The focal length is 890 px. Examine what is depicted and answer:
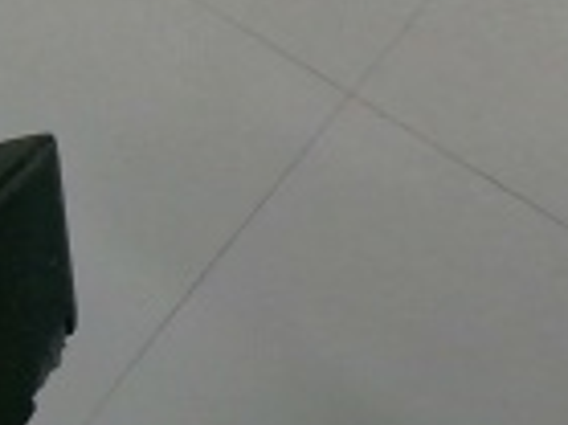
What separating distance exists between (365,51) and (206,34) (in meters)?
0.040

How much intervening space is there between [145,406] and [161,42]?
88 mm

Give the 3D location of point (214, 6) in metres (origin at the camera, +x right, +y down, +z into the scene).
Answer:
(-0.017, -0.053, 0.226)

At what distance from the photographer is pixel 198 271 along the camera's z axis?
201 millimetres

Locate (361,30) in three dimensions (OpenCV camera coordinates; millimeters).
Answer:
(20, -45, 218)

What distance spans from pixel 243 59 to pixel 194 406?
83mm

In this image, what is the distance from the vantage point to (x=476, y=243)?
0.194 meters

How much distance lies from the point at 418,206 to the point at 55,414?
0.288ft

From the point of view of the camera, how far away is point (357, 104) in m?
0.211

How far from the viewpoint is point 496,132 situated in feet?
0.665

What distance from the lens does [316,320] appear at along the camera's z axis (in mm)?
193

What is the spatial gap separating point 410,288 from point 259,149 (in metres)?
0.048

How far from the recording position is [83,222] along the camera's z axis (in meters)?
0.209

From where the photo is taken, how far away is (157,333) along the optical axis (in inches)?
7.74

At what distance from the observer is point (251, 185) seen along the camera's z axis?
20.6cm

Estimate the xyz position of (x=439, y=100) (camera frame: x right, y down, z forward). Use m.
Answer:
(0.037, -0.027, 0.208)

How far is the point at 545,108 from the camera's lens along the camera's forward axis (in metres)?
0.203
